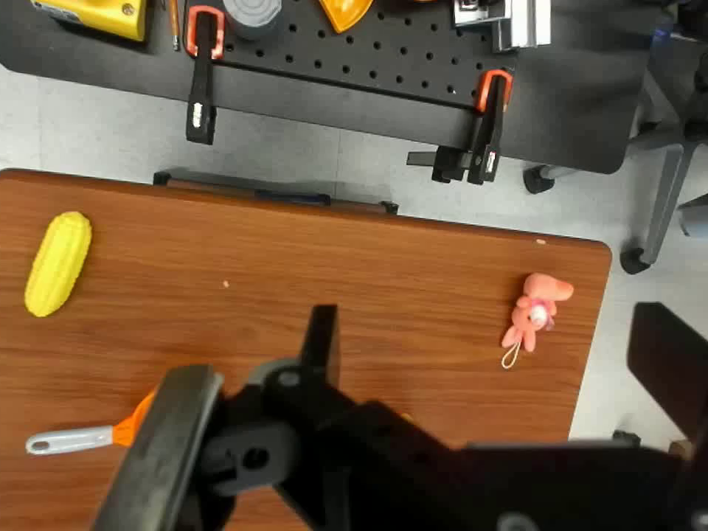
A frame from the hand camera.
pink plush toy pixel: (x=535, y=313)
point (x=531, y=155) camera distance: 0.542 meters.
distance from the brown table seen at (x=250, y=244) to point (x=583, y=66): 0.373 meters.
